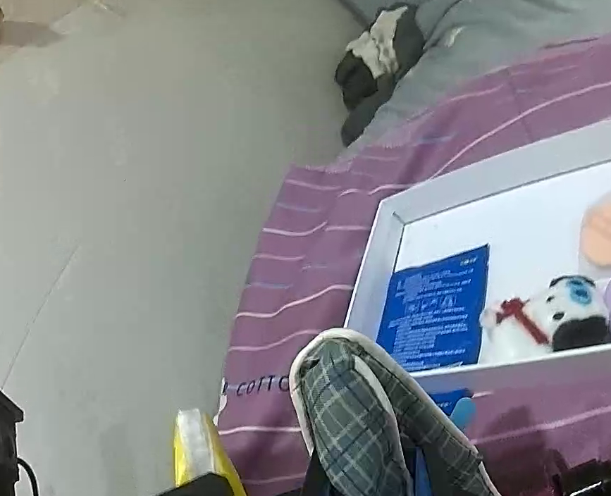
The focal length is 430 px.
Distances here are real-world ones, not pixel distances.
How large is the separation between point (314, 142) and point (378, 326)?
1.904 ft

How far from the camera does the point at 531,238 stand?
299 millimetres

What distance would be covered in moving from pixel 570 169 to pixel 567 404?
208mm

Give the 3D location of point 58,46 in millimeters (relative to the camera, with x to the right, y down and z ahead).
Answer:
(-392, -336, 545)

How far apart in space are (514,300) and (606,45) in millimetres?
348

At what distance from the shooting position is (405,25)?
2.952ft

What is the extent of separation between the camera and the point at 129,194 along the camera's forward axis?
58.0cm

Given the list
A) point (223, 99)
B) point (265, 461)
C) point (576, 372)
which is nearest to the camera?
point (576, 372)

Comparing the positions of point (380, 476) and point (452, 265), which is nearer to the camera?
point (380, 476)

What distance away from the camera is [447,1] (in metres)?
0.768

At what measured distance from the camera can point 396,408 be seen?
4.04 inches

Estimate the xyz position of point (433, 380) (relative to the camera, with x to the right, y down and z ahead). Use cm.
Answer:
(7.9, 8.1, 25.1)

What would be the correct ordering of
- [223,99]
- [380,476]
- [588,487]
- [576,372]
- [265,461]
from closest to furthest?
[380,476]
[588,487]
[576,372]
[265,461]
[223,99]

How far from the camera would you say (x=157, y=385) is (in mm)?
532

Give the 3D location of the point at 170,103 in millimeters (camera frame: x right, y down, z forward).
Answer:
(-223, -242, 661)

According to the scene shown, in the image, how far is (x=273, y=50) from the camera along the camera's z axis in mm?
856

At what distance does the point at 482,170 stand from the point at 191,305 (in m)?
0.428

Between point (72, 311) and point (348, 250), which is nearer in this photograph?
point (348, 250)

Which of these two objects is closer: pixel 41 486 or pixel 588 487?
pixel 588 487

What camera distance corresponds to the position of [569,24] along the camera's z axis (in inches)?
19.65

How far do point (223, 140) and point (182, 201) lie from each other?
142mm

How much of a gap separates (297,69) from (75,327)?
0.678 m

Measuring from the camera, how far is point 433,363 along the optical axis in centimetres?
29.3
